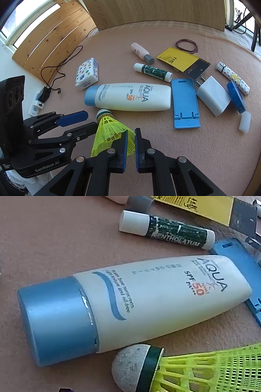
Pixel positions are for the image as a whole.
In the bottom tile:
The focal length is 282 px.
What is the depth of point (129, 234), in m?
0.193
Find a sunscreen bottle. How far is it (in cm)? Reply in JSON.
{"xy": [133, 304], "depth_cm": 13.4}
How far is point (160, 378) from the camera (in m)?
0.130
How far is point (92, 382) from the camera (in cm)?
14.2
